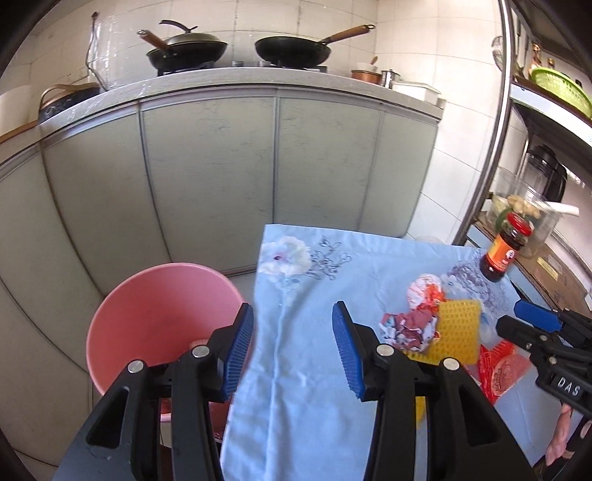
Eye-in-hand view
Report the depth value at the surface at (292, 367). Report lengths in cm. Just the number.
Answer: 21.5
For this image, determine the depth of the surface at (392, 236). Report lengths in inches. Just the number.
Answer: 45.8
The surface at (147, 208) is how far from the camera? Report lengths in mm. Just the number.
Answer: 608
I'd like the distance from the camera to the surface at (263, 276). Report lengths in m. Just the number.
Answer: 0.307
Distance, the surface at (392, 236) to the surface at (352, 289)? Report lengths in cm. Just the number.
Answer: 97.9
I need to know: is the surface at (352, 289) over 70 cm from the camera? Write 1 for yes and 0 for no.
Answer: 0
